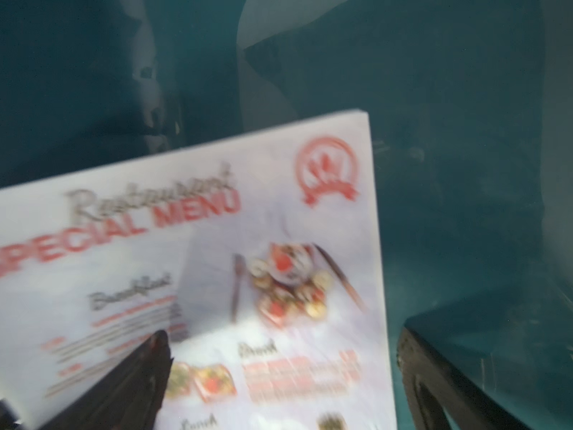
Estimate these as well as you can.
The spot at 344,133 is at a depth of 80 mm.
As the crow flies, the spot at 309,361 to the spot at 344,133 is 86 mm.
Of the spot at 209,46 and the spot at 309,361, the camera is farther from the spot at 309,361.
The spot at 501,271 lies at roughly 77 mm from the camera.
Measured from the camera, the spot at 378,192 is 83 mm away.
